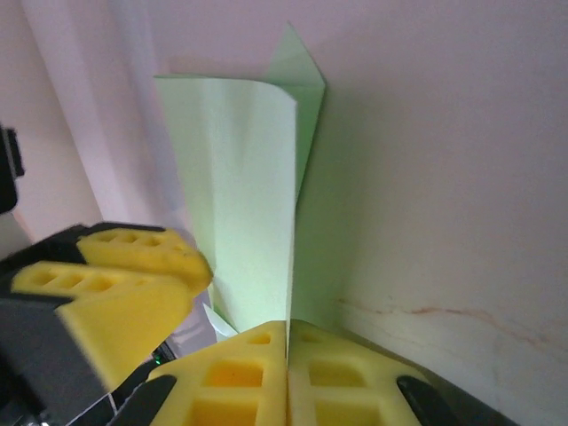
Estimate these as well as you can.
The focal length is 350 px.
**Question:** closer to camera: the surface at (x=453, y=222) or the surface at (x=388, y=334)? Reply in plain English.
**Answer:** The surface at (x=453, y=222) is closer.

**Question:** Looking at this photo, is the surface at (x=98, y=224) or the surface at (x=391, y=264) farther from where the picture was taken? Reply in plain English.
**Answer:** The surface at (x=98, y=224) is further.

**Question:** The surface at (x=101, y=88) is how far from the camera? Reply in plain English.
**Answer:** I'd say 23.5 cm.

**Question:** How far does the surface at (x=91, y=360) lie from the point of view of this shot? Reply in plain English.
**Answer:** The surface at (x=91, y=360) sits about 11.2 cm away.

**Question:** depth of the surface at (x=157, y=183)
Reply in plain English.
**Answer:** About 19.3 cm.

